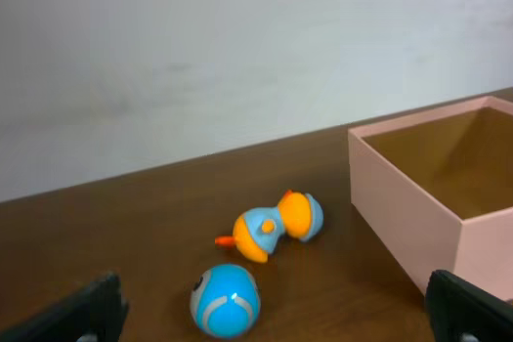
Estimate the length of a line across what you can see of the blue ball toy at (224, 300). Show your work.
Actual size ≈ 5.6 cm
Opposite edges: (191, 300), (259, 300)
Size in pixels = 259 - 191 = 68 px
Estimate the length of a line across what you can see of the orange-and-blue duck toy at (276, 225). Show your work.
Actual size ≈ 10.0 cm
Opposite edges: (237, 246), (319, 204)
Size in pixels = sqrt((319 - 237)^2 + (246 - 204)^2) = 92 px
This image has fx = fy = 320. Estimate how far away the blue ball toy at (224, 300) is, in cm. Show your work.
Distance from the camera = focal length * actual size / size in pixels = 320 * 5.6 / 68 = 26.4 cm
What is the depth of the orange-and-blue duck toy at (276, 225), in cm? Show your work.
Distance from the camera = focal length * actual size / size in pixels = 320 * 10.0 / 92 = 34.8 cm
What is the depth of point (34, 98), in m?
0.52
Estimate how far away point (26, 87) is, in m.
0.51
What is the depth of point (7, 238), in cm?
47.5
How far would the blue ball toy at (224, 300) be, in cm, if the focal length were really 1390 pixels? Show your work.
Distance from the camera = focal length * actual size / size in pixels = 1390 * 5.6 / 68 = 114.5 cm
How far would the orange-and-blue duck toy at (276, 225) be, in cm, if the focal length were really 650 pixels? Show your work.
Distance from the camera = focal length * actual size / size in pixels = 650 * 10.0 / 92 = 70.7 cm
